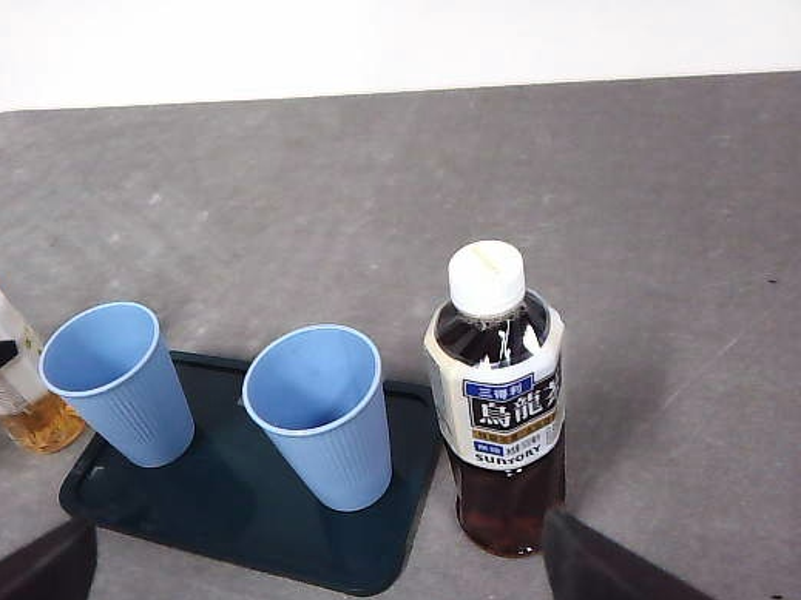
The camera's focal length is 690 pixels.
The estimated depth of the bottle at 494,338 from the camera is 29.7 centimetres.
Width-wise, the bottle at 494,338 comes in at 5.7 centimetres.
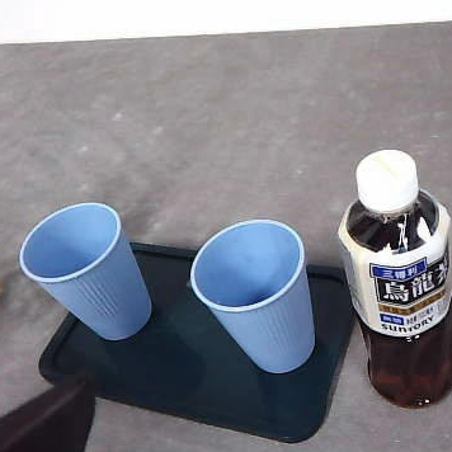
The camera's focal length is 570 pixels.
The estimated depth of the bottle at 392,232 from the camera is 30.0 centimetres.
